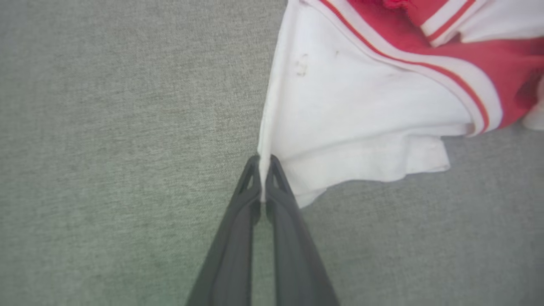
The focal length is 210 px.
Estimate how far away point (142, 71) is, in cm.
12.3
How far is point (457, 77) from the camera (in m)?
0.097
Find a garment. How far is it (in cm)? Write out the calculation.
Position in the image: (375, 92)
Edges: (268, 88), (480, 132)
Span in pixels = sqrt((480 - 268)^2 + (132 - 88)^2) = 217 px
True span: about 11.7 cm
Distance from the camera = focal length * true span / span in pixels = 210 * 11.7 / 217 = 11.3 cm
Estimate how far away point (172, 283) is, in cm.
10.2
